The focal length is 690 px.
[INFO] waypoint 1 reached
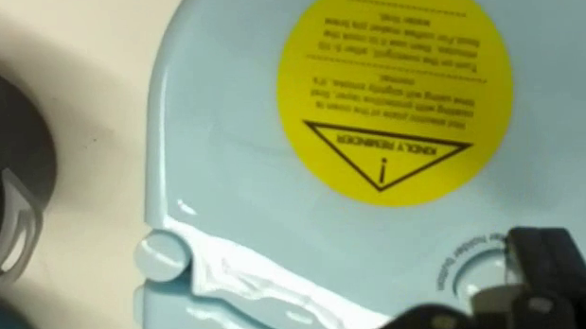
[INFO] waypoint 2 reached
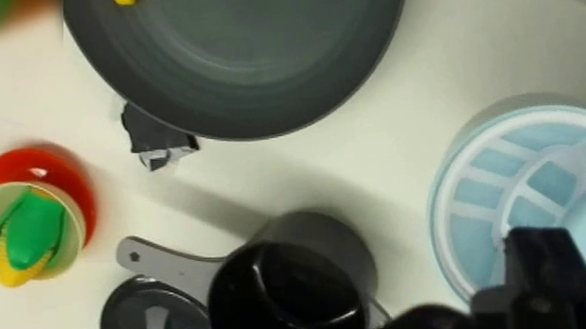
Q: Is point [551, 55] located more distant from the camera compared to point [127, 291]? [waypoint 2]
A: no
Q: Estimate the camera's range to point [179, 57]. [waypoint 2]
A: 21.3 inches
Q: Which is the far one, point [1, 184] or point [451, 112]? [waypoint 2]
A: point [1, 184]
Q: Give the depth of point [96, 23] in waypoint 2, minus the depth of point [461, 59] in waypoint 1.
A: 13.9 inches
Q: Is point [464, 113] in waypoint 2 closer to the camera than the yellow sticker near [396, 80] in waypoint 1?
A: no
